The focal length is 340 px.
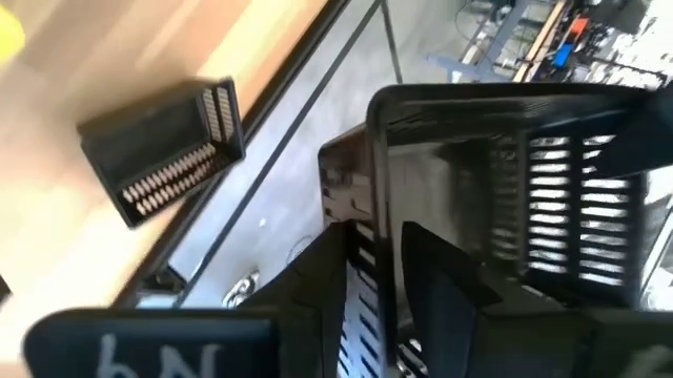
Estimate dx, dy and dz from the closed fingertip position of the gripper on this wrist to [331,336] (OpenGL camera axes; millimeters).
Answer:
(-12, -18, 26)

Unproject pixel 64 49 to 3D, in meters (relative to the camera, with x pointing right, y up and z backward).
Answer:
(-0.226, 0.115, -0.280)

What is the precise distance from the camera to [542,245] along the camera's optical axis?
21.6cm

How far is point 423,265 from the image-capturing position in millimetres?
83

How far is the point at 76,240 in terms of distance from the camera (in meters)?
0.367

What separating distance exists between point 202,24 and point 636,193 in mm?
402

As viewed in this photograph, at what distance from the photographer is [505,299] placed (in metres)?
0.063

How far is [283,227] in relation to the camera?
259.7 cm

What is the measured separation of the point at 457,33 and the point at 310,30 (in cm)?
355.8

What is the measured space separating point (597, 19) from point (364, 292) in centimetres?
436.2

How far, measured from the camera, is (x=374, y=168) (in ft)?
0.308

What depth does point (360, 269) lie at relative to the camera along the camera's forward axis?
0.349ft

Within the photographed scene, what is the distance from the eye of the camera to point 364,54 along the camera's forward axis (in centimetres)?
235.9

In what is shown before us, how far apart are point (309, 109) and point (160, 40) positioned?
6.005 ft

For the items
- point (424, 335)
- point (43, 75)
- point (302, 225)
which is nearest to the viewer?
point (424, 335)

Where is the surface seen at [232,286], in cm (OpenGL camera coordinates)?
(-73.9, -70.1, -241.6)

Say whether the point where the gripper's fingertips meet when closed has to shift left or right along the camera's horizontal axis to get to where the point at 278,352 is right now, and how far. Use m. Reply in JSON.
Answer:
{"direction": "left", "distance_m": 0.017}

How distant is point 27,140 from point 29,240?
0.353 feet

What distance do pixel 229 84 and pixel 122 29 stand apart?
10.7cm

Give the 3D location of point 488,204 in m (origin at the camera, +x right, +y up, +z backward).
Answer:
(0.098, -0.011, -0.220)

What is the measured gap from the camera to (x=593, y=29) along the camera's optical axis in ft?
10.774

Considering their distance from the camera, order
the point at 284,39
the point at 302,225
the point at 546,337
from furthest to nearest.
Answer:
1. the point at 302,225
2. the point at 284,39
3. the point at 546,337

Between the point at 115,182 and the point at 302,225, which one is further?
the point at 302,225

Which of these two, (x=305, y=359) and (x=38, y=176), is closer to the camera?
(x=305, y=359)

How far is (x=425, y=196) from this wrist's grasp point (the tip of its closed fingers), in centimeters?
10.1

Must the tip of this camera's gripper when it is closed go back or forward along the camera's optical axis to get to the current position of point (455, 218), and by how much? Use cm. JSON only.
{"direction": "forward", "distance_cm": 10.6}

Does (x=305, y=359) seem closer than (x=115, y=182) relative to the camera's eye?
Yes
